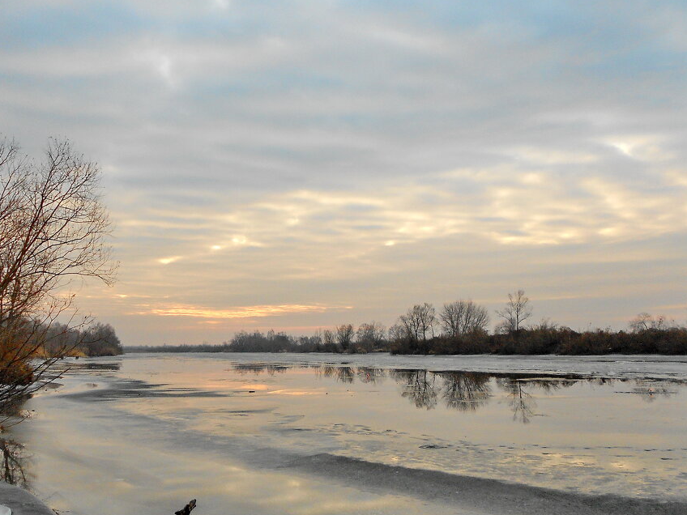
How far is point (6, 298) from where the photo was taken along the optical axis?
11839mm

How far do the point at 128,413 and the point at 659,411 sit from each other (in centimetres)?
1478

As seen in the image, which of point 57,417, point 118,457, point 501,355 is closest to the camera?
point 118,457

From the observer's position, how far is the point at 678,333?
51.6m

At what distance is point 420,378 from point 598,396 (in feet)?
43.4

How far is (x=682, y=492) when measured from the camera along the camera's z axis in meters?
7.57

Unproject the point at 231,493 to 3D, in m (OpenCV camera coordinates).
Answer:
(-1.55, 3.25, 7.96)

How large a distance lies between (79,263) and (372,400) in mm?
11318

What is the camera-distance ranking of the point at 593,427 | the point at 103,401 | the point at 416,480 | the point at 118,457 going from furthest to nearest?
the point at 103,401
the point at 593,427
the point at 118,457
the point at 416,480

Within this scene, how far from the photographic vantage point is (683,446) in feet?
34.7

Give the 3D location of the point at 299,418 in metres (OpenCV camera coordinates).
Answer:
(-1.20, 4.34, 15.65)

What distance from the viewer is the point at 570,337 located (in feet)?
195

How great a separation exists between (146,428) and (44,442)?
7.66 ft

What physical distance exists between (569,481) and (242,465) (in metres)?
5.15

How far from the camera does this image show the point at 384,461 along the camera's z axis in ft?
32.3

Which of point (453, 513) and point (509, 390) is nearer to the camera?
point (453, 513)

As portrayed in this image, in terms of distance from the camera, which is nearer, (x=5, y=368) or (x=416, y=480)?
(x=416, y=480)

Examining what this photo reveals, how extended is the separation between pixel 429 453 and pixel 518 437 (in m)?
2.44

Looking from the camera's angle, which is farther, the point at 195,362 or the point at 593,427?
the point at 195,362

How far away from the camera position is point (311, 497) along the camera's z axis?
7.76 metres

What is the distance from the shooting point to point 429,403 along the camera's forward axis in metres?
18.8

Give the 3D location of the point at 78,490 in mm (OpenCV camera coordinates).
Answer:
(-3792, 3338, 8222)

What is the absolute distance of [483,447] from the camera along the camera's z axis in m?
10.9
